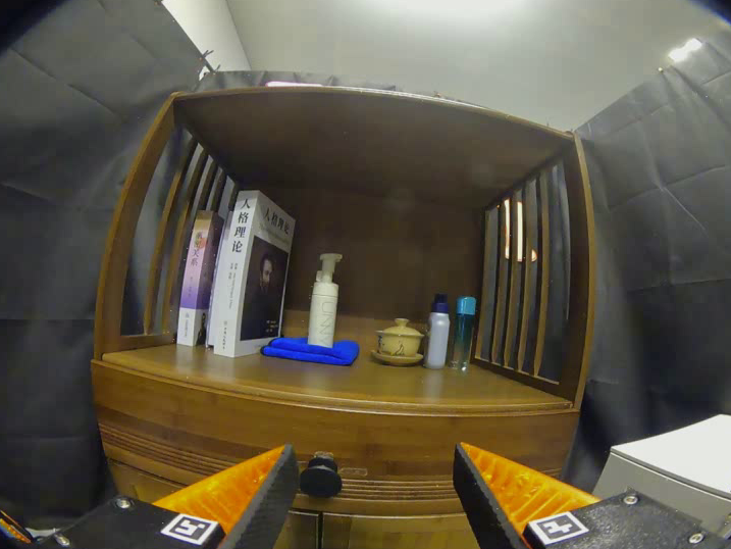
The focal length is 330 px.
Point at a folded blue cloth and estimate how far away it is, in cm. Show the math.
Location: (312, 350)
Endpoints: (263, 348), (358, 354)
Size in pixels = sqrt((358 - 263)^2 + (354 - 348)^2) = 95 px
Actual size ≈ 14.5 cm
Depth = focal length * actual size / size in pixels = 330 * 14.5 / 95 = 50.4 cm
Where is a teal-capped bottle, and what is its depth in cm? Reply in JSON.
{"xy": [464, 333], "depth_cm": 56.6}
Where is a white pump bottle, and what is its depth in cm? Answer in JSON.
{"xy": [323, 300], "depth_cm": 54.0}
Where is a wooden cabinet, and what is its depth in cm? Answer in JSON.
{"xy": [335, 417], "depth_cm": 27.9}
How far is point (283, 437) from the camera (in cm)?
27.2
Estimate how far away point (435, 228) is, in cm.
67.3
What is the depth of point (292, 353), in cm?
47.8
